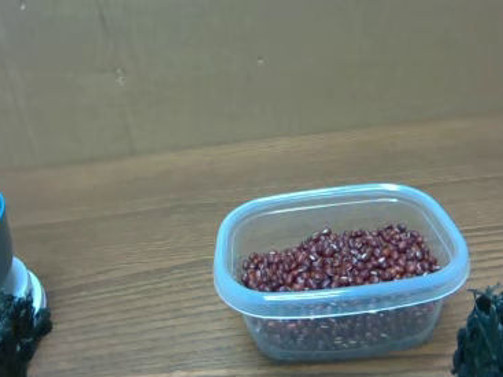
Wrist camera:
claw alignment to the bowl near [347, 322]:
Right 55 mm, down 129 mm.
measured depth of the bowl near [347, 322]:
264 mm.
